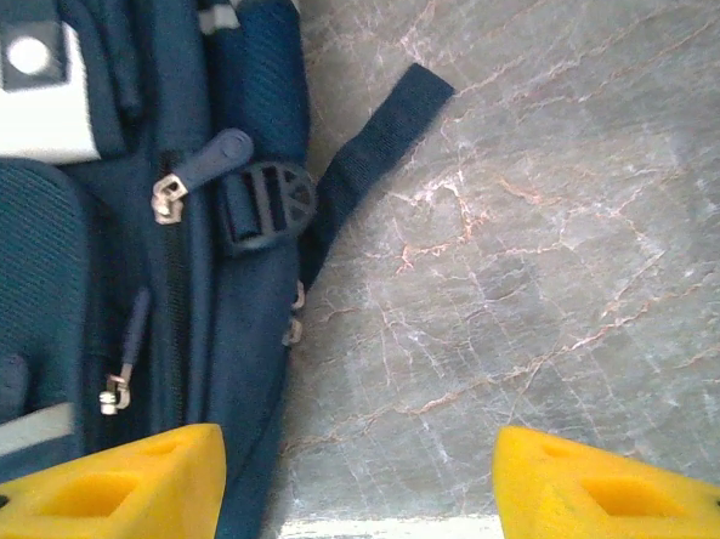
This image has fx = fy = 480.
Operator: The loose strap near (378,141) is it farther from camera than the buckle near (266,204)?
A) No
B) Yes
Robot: B
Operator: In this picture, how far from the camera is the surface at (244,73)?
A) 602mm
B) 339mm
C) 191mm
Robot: C
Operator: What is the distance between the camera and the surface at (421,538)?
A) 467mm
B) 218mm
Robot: B
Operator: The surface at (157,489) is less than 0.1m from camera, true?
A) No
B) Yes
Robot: B
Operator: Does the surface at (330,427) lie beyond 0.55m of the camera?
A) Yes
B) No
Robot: B
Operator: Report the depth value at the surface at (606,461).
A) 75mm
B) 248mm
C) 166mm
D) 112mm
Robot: A
